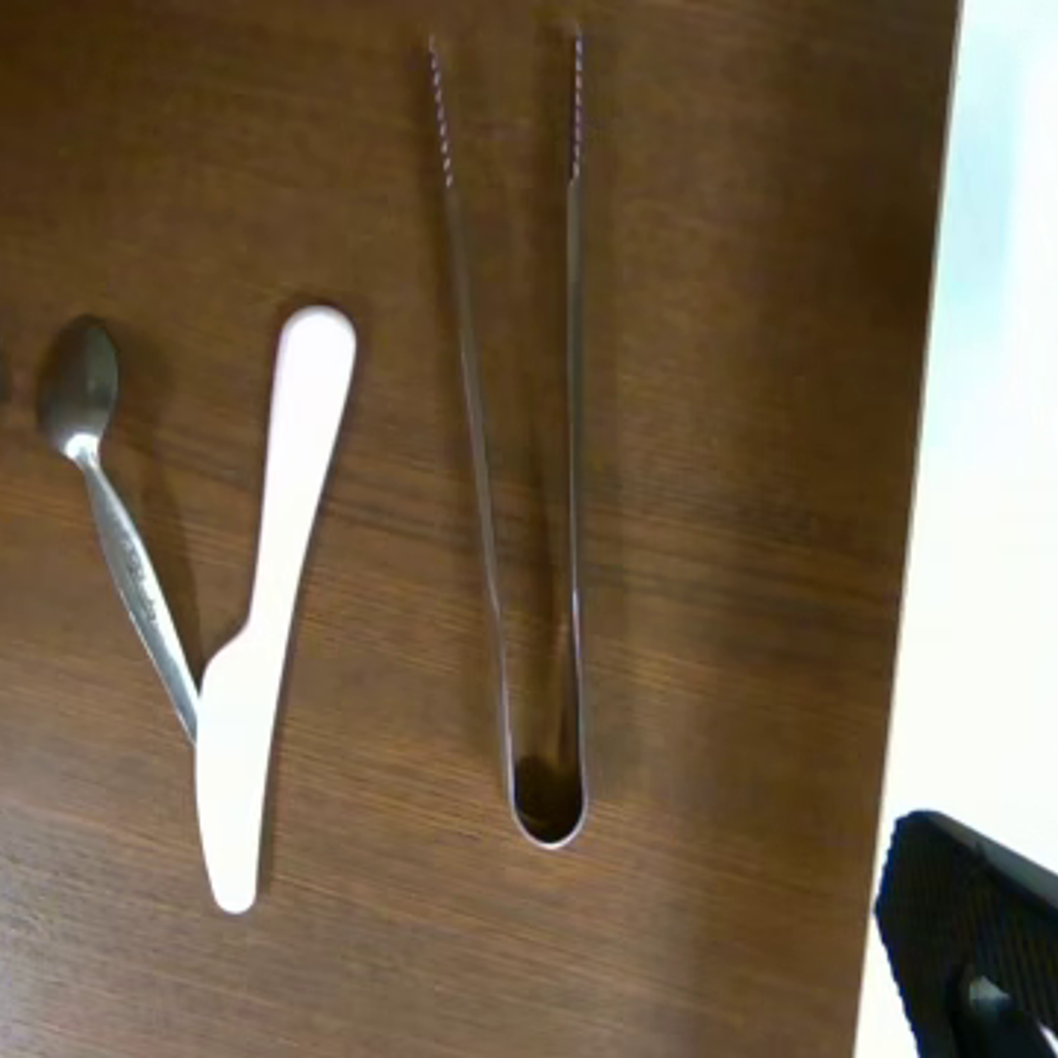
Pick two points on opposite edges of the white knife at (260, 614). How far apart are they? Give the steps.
Physical span ≈ 16.9 cm
Edge pixels: (211, 879), (317, 306)
Span in pixels = √((317 - 211)² + (879 - 306)²) = 583 px
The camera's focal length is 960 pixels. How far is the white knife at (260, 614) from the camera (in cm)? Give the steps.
Distance = focal length × physical span / span in pixels = 960 × 16.9 / 583 = 27.8 cm
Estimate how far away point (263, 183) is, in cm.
28.3
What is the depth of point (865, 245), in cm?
27.0
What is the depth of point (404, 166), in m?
0.28
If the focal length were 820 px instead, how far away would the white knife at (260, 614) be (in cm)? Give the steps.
Distance = focal length × physical span / span in pixels = 820 × 16.9 / 583 = 23.8 cm
